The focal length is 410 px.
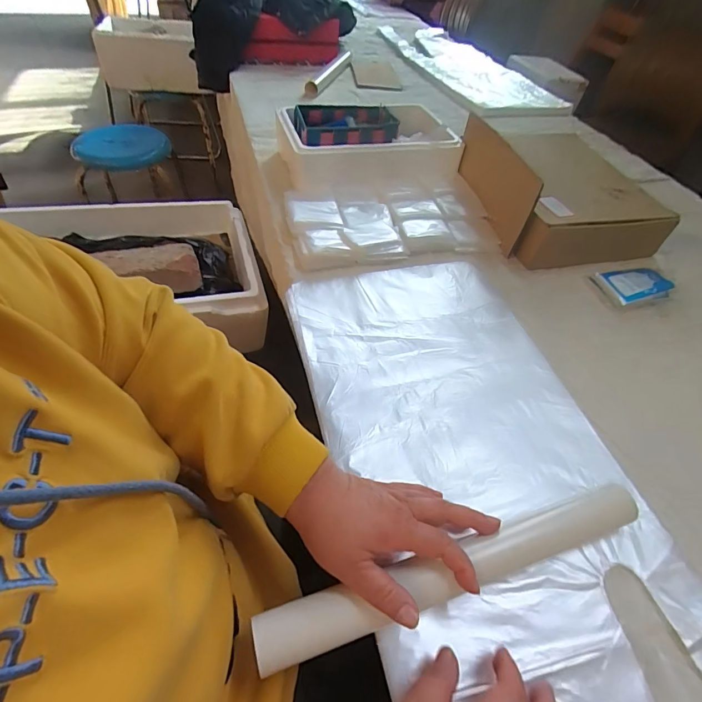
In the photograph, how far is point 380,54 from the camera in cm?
140.5

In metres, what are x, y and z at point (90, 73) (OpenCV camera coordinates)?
(-1.343, -1.434, 2.097)

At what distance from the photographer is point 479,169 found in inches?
28.52

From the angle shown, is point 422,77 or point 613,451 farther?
point 422,77

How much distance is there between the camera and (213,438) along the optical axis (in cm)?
31.4

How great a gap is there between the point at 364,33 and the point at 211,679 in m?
1.86

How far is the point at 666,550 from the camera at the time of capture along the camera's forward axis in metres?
0.39

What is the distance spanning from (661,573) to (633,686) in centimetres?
10.2

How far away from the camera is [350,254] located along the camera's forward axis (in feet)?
2.01

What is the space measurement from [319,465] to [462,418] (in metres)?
0.20

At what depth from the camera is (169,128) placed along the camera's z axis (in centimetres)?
177.2

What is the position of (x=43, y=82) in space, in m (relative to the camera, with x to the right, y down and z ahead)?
(-1.591, -1.390, 2.104)

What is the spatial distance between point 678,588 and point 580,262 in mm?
466

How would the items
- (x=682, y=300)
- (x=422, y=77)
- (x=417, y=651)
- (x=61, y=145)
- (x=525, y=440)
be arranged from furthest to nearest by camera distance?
(x=61, y=145), (x=422, y=77), (x=682, y=300), (x=525, y=440), (x=417, y=651)

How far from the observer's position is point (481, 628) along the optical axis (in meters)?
0.34

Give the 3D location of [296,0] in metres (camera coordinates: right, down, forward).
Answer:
(-0.151, -0.975, 1.130)

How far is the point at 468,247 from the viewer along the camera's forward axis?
0.67 m

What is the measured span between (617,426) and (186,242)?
0.74 meters

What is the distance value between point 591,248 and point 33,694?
2.450 feet

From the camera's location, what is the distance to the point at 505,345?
543mm

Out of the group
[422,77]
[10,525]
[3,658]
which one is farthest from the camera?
[422,77]

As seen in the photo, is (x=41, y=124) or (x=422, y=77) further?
(x=41, y=124)

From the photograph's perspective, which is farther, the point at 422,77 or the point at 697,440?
the point at 422,77
